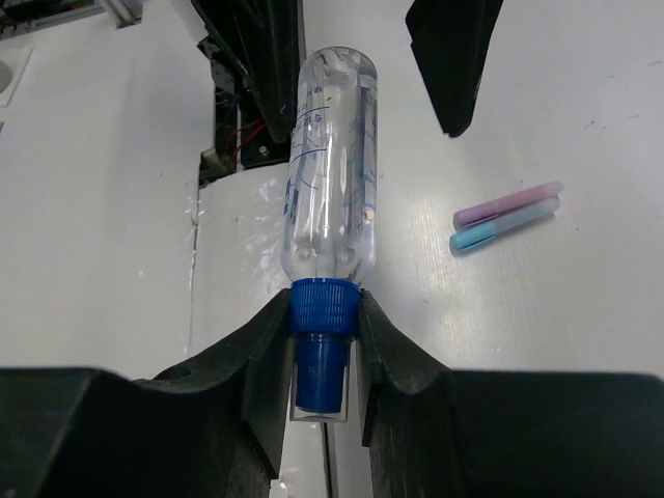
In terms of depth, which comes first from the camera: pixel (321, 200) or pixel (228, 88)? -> pixel (321, 200)
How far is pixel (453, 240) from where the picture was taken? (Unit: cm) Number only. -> 43.4
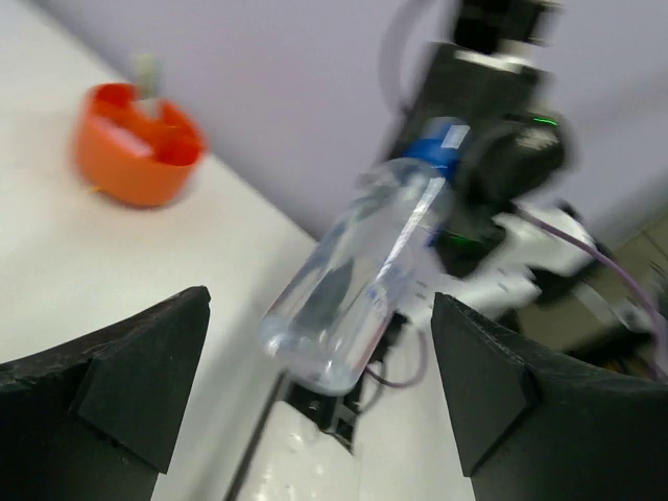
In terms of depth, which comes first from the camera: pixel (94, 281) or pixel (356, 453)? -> pixel (94, 281)
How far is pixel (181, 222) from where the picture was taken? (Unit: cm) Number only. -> 57.8
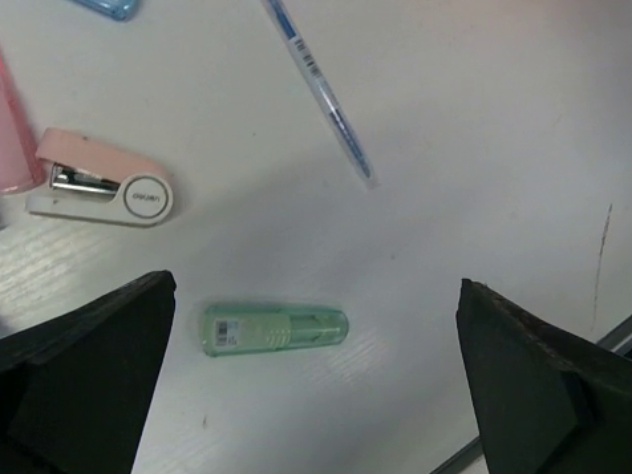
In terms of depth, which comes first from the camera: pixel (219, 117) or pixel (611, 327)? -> pixel (219, 117)
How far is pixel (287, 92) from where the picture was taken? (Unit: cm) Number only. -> 30.5
